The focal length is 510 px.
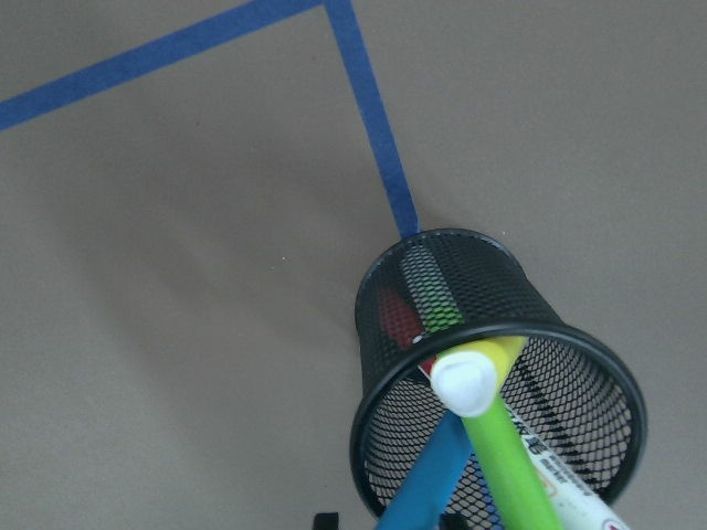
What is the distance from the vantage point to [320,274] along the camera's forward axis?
237mm

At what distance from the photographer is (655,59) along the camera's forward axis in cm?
20.4

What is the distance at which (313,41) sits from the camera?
20.1 cm

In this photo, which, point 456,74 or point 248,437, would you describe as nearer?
point 456,74

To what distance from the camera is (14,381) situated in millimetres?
258

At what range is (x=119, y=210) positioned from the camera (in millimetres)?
226

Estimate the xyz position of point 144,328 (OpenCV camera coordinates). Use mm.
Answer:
(-101, 30, 247)

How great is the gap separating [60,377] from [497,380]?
22.8 cm

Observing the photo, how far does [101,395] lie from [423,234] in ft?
0.597

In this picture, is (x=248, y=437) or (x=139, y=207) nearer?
(x=139, y=207)

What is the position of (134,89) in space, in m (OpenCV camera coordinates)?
(-0.089, -0.072, 0.207)

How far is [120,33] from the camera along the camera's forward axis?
0.199m

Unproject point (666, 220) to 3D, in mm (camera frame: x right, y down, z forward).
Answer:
(140, -21, 228)

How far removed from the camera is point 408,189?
0.731 feet

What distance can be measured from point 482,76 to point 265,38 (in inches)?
3.43

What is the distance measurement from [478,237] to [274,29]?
0.122 metres

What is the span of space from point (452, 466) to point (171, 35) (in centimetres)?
18.7

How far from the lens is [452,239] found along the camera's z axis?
8.88 inches

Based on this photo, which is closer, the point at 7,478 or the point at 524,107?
the point at 524,107

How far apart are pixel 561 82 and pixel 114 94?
181 mm

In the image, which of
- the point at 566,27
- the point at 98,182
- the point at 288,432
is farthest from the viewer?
the point at 288,432

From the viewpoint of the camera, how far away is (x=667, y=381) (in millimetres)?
260

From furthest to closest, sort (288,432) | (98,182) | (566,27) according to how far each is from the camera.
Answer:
(288,432) > (98,182) > (566,27)
